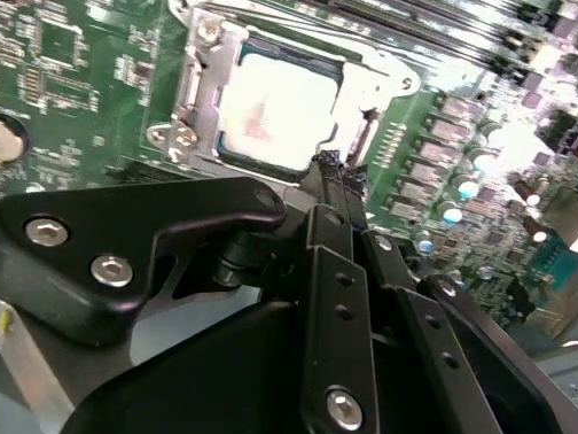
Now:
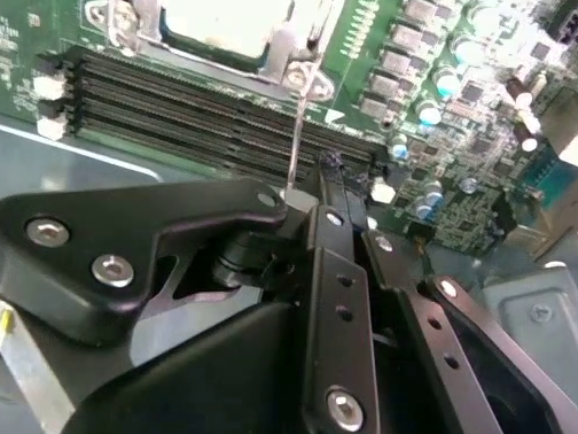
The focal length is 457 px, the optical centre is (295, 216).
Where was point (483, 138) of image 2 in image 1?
[496, 231]
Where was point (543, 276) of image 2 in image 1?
[566, 355]
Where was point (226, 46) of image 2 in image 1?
[275, 162]
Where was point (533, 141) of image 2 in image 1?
[543, 234]
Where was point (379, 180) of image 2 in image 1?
hidden
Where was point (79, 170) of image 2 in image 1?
hidden
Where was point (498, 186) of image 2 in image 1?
[511, 272]
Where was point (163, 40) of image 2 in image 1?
[218, 157]
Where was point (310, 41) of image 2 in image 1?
[348, 156]
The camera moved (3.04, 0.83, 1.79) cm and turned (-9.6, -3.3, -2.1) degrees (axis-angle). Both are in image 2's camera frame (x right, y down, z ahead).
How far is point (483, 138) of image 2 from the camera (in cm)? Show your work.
In image 1: (496, 231)
Lens distortion: small
Corrected for the turn = (496, 231) rotated by (9.6, 3.3, 2.1) degrees = (531, 162)
Shift in x = 531 − 483 = 48 px
Pixels from centre = 531 − 295 = 236 px
Depth = (focal length × move right − pixels from centre × move ahead) ÷ shift = (457 × 3.04 − 236 × 1.79) ÷ 48 = (1389.28 − 422.44) ÷ 48 = 966.84 ÷ 48 = 20.1 cm
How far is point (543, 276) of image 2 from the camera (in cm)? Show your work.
In image 1: (566, 355)
Lens distortion: small
Corrected for the turn = (566, 355) rotated by (9.6, 3.3, 2.1) degrees = (588, 288)
Shift in x = 588 − 543 = 45 px
Pixels from centre = 588 − 295 = 293 px
Depth = (focal length × move right − pixels from centre × move ahead) ÷ shift = (457 × 3.04 − 293 × 1.79) ÷ 45 = (1389.28 − 524.47) ÷ 45 = 864.81 ÷ 45 = 19.2 cm
